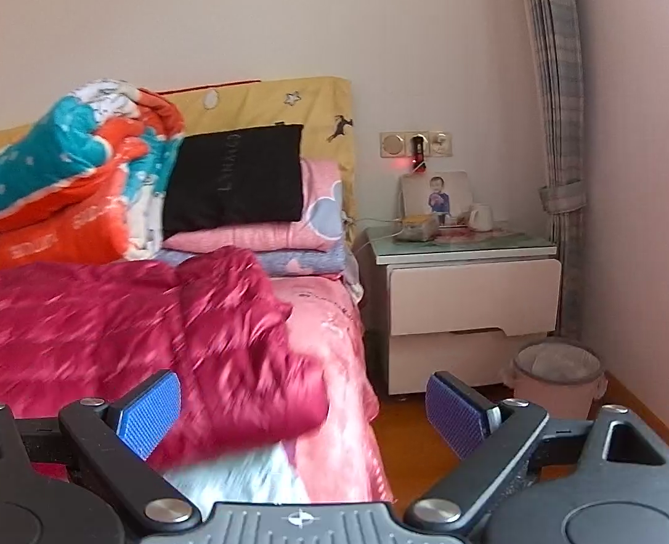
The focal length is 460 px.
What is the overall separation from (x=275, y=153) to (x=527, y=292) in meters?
0.805

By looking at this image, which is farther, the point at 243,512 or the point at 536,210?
the point at 536,210

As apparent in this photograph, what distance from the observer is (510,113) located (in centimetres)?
132.2

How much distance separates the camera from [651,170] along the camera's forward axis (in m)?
0.939

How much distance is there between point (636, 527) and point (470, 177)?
4.695 ft

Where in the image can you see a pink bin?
[556,376]

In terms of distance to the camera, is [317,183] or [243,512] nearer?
[243,512]

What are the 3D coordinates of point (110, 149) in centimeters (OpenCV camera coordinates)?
(-52.6, -29.2, 94.6)

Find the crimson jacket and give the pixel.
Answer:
[42,327]

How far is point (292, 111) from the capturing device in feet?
4.204

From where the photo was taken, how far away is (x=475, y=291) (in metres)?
1.222

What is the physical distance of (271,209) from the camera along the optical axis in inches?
41.53

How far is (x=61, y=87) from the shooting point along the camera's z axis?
1334 mm

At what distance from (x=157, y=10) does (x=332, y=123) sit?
29.42 inches

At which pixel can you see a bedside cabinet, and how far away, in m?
(467, 302), 1.229 m

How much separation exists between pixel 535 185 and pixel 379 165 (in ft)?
1.720

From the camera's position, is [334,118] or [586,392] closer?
[586,392]

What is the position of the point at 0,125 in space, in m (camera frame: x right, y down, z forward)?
(-1.326, -0.595, 1.370)

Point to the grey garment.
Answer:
(239, 472)

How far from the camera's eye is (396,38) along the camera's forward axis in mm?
1279

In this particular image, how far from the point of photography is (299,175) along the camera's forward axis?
1.135 m
